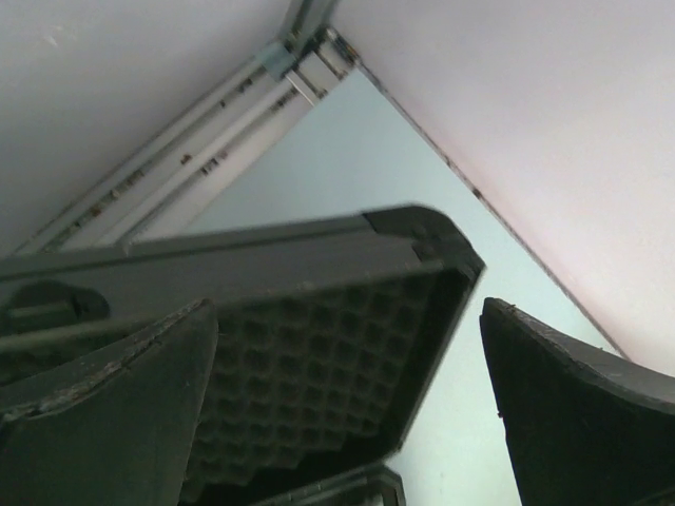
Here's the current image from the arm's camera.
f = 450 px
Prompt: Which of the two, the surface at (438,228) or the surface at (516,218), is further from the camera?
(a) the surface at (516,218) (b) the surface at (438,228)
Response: a

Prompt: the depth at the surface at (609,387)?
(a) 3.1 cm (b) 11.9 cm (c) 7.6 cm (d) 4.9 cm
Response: c

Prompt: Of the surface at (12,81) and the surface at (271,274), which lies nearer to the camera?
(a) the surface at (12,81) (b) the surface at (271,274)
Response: b

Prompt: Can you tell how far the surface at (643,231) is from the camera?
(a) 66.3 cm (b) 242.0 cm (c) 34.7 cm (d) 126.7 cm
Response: c

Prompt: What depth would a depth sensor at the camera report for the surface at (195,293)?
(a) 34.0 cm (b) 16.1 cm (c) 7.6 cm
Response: b

